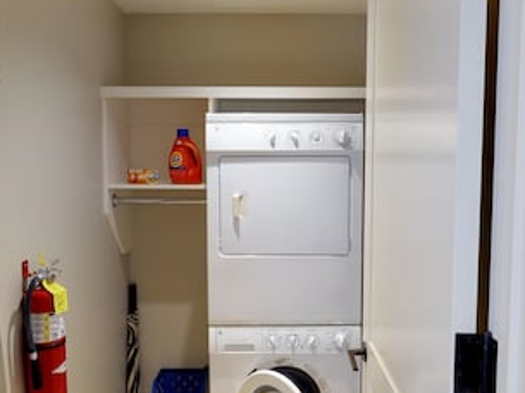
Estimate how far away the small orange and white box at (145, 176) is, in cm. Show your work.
Edges: (125, 176), (160, 176)
True size ≈ 17.6 cm
Apparent size = 160 - 125 = 35 px
Focal length ≈ 500 px
Depth = focal length · true size / apparent size = 500 · 17.6 / 35 = 251.4 cm
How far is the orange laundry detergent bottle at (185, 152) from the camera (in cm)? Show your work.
Edges: (185, 127), (185, 184)
True size ≈ 28.3 cm
Apparent size = 184 - 127 = 57 px
Depth = focal length · true size / apparent size = 500 · 28.3 / 57 = 248.2 cm
